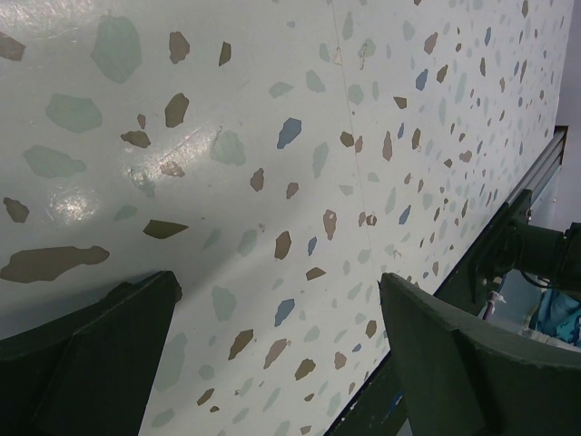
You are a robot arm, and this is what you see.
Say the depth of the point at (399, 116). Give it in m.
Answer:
approximately 0.248 m
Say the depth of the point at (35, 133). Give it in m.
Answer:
approximately 0.108 m
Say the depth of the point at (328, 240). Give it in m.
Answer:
approximately 0.223 m
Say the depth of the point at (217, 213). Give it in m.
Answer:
approximately 0.161 m
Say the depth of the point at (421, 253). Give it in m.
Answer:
approximately 0.327 m
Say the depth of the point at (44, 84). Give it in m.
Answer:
approximately 0.106 m
